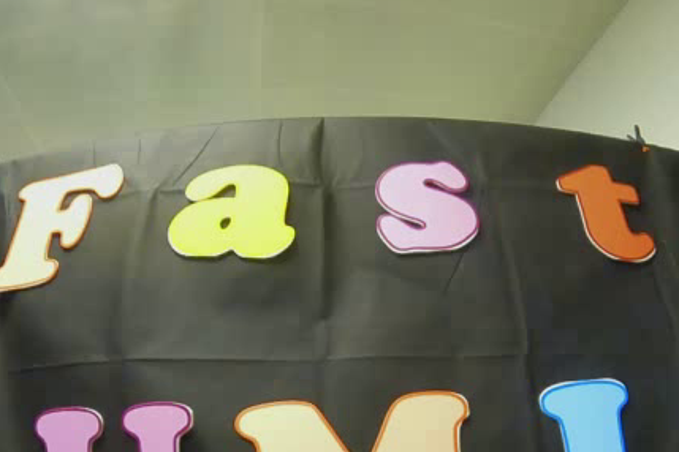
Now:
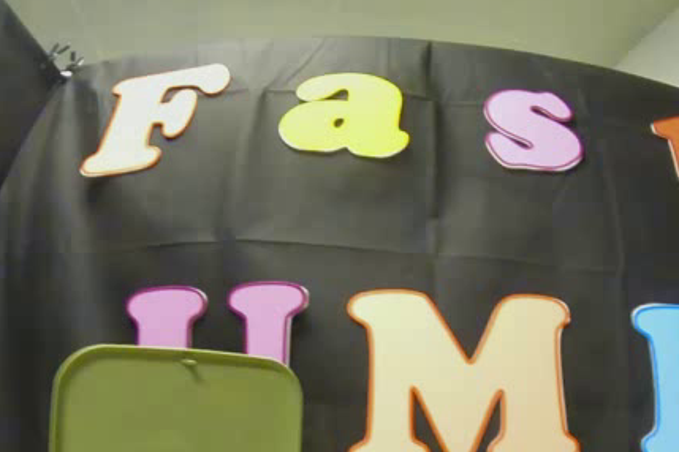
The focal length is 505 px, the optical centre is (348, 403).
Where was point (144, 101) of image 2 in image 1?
[45, 209]
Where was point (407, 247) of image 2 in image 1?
[295, 353]
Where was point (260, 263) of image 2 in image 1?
[151, 381]
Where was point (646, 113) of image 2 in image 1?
[550, 167]
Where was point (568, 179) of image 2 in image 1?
[465, 256]
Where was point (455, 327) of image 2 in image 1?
[345, 435]
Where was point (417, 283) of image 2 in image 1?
[305, 391]
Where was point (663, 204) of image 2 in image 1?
[573, 268]
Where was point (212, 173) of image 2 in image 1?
[106, 286]
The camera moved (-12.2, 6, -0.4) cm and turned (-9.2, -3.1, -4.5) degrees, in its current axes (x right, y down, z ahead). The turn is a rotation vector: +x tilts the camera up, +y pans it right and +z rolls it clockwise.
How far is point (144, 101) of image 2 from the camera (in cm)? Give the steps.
Match in image 1: (45, 209)
Lens distortion: too large to triangulate
Depth: about 78.5 cm
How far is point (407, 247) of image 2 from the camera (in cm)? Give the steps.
Match in image 1: (295, 353)
Lens distortion: too large to triangulate
Depth: about 74.5 cm
